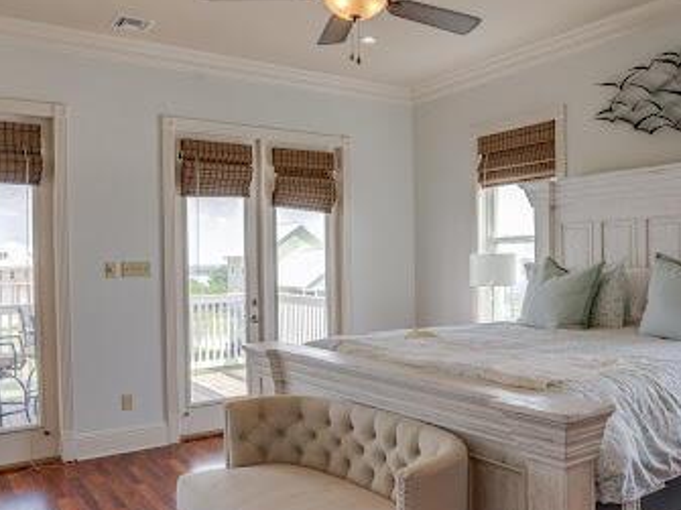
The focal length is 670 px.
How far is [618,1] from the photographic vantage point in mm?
3905

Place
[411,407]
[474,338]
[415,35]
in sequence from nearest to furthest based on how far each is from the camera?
[411,407]
[474,338]
[415,35]

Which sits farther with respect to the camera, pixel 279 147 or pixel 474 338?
pixel 279 147

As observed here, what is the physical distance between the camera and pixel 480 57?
510 cm

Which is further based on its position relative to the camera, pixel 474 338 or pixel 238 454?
pixel 474 338

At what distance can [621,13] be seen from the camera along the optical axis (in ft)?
13.4

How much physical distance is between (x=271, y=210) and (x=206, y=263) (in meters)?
0.66

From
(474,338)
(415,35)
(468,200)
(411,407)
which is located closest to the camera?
(411,407)

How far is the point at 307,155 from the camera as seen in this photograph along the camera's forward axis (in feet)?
18.3

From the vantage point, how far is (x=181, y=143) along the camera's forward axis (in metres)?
5.10

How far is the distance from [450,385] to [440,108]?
3.93 m

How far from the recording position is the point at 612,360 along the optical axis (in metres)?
2.52

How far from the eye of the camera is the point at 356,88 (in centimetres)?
578

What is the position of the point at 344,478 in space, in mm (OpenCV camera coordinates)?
(25, 886, 2664)

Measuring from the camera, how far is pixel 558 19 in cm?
423

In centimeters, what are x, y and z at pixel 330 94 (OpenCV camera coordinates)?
(-6, -134, 570)

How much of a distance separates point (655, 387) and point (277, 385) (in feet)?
6.05

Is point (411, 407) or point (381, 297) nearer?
point (411, 407)

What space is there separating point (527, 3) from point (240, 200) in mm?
2581

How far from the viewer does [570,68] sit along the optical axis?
459 centimetres

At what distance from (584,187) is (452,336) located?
157cm

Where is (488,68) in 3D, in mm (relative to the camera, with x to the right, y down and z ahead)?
(1171, -1459, 5175)

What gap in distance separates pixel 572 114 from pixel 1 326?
4.06 m
